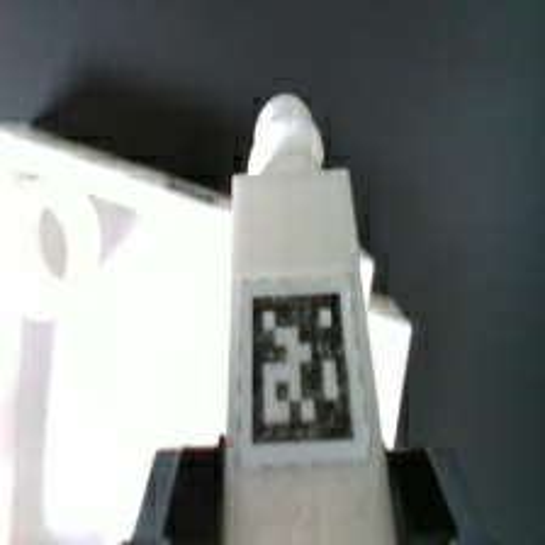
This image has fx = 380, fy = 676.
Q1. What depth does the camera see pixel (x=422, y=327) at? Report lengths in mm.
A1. 196 millimetres or so.

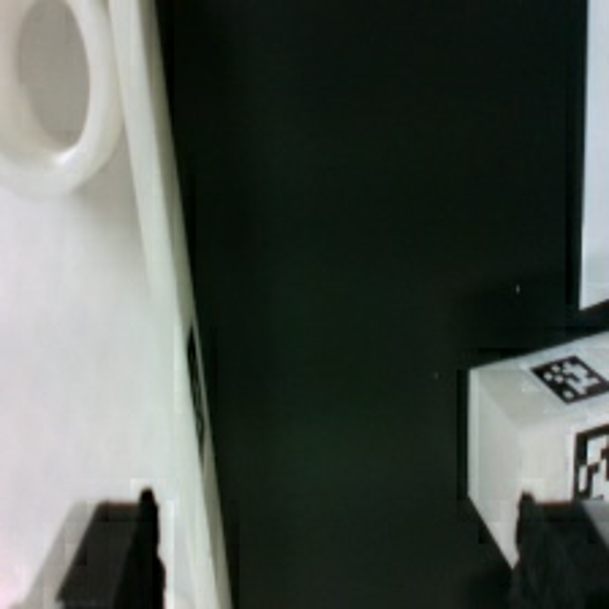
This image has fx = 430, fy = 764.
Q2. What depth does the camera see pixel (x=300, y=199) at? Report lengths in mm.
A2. 141 millimetres or so.

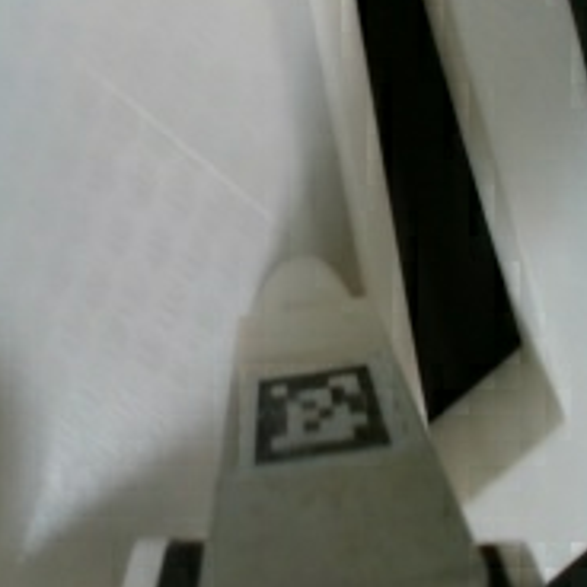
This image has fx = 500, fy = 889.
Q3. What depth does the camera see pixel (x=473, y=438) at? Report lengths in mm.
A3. 117 millimetres or so.

